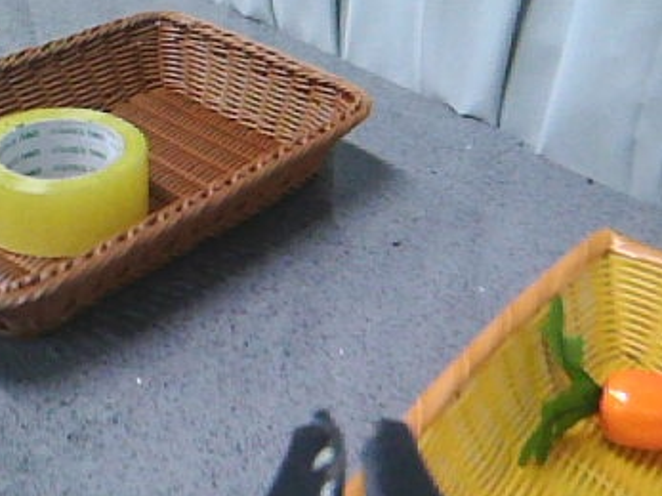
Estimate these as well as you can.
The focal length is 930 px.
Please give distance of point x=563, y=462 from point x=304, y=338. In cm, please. roughly 16.8 cm
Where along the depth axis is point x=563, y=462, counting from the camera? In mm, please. roughly 488 mm
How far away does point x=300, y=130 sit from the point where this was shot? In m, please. roughly 0.716 m
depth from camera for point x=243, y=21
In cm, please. roughly 93.8 cm
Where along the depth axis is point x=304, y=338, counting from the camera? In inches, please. roughly 22.3 in
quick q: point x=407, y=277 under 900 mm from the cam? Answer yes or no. yes
